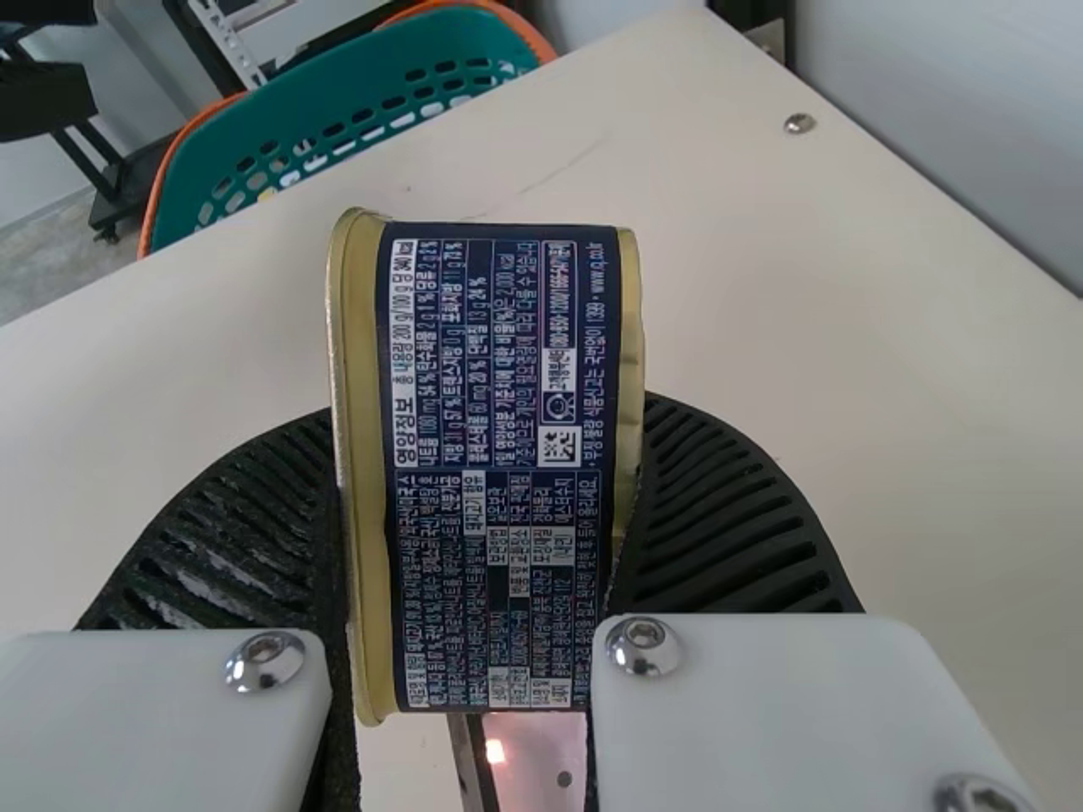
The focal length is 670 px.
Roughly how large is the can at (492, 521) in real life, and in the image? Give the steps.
Actual size ≈ 7.7 cm
Endpoints: (480, 223), (500, 707)
Apparent size = sqrt((500 - 480)^2 + (707 - 223)^2) = 484 px
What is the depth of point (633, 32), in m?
0.446
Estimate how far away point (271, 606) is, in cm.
7.5
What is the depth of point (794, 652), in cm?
6.2
